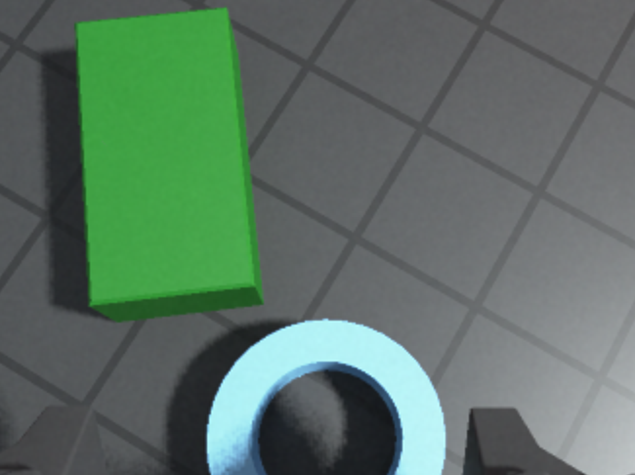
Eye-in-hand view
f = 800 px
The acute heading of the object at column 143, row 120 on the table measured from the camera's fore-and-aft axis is 2°.
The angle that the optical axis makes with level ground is 75°.
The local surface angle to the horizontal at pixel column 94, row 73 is 0°.
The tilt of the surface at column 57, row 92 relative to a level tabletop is 0°.
